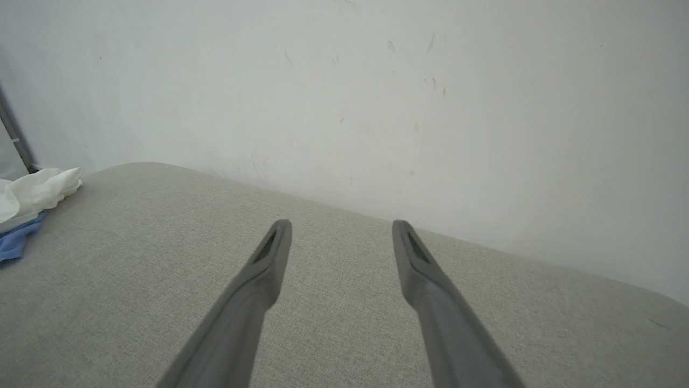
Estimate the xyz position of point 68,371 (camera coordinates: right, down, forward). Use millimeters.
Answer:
(-225, 145, 202)

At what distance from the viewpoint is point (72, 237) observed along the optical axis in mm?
335

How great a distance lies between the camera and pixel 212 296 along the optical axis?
268 mm

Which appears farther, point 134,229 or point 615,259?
point 615,259

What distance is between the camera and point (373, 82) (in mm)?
472

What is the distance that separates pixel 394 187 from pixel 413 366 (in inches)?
14.31

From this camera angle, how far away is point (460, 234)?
53.4cm

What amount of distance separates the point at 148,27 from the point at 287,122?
42.0 cm

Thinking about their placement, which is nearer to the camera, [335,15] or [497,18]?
[497,18]

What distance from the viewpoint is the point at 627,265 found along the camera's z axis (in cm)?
43.6

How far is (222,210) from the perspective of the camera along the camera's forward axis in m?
0.419

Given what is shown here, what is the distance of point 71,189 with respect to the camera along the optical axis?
0.436 metres

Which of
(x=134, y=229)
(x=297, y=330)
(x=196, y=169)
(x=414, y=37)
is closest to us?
(x=297, y=330)

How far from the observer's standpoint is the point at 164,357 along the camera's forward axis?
216 mm

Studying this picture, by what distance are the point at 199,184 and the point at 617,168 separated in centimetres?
70.2

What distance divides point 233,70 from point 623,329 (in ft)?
2.484

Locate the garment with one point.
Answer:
(32, 194)

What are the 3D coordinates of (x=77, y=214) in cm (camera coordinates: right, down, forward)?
(-39.8, 3.2, 38.5)
